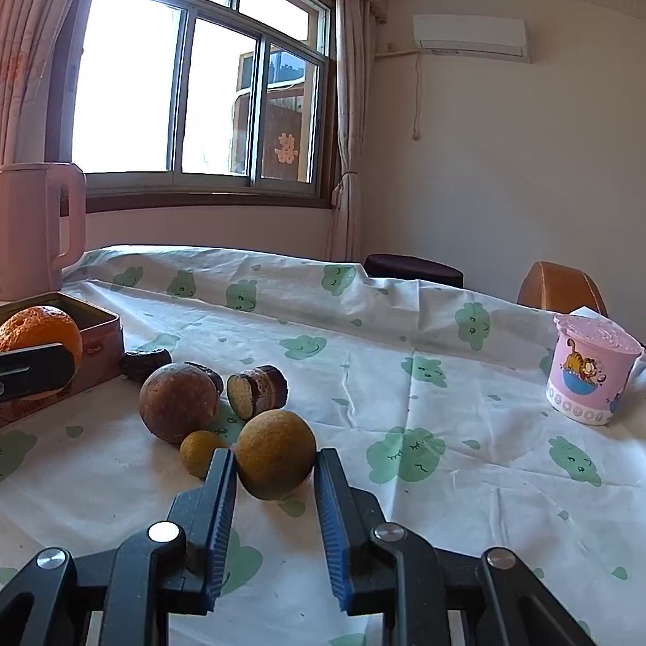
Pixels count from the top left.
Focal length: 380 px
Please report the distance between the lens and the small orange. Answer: 14.2 cm from the camera.
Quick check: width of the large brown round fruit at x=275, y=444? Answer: Best guess: 2.7 cm.
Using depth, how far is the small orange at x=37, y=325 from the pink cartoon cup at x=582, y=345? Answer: About 40.1 cm apart.
